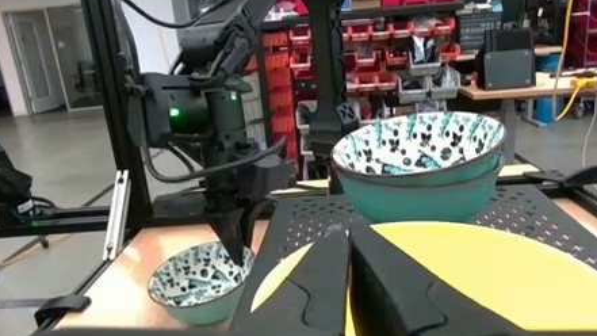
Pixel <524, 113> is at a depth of 388.2 cm.
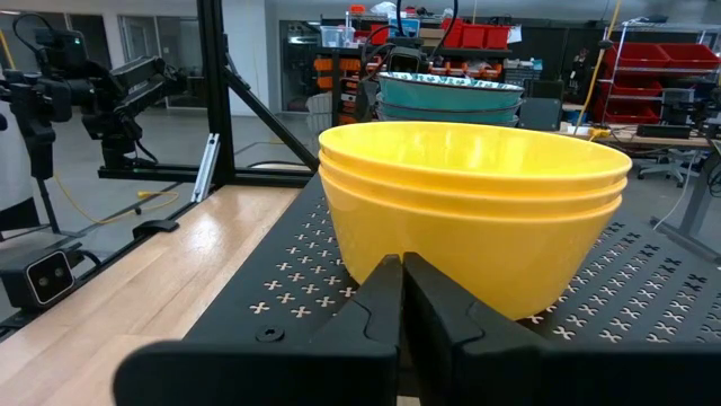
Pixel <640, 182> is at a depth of 371.2 cm.
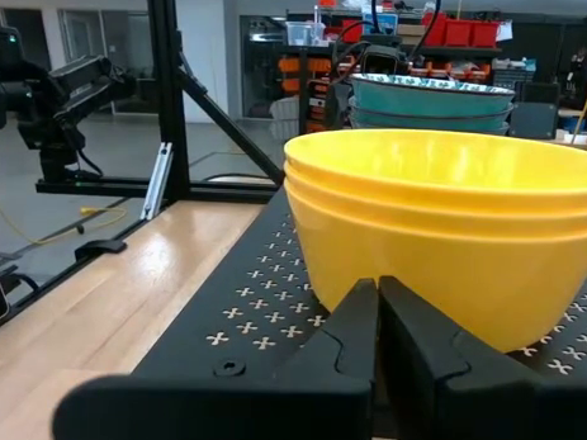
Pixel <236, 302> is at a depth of 16.6 cm.
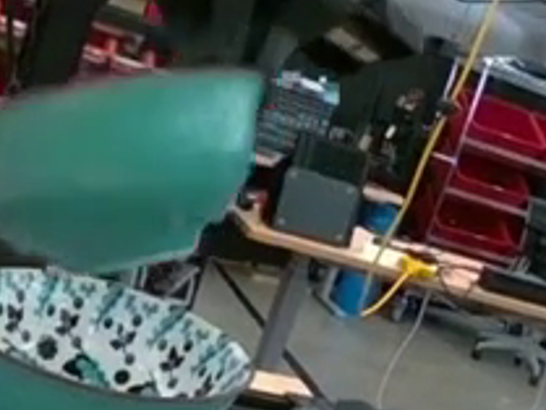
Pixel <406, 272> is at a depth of 249.1 cm.
